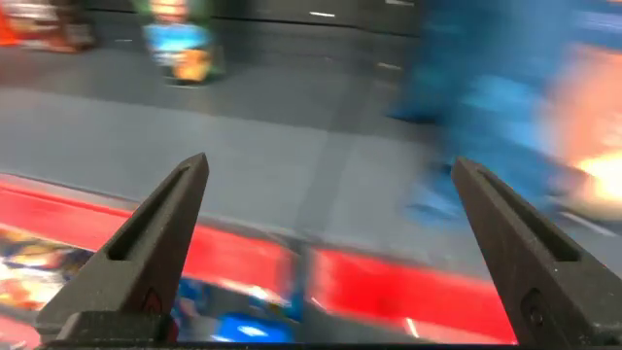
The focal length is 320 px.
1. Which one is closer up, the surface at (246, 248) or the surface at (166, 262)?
the surface at (166, 262)
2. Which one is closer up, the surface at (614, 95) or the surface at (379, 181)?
the surface at (614, 95)
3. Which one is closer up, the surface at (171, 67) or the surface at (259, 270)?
the surface at (259, 270)
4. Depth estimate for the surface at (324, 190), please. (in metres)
0.240 metres
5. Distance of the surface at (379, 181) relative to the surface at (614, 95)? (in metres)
0.142 metres
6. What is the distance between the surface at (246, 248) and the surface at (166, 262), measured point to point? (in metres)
0.127 metres
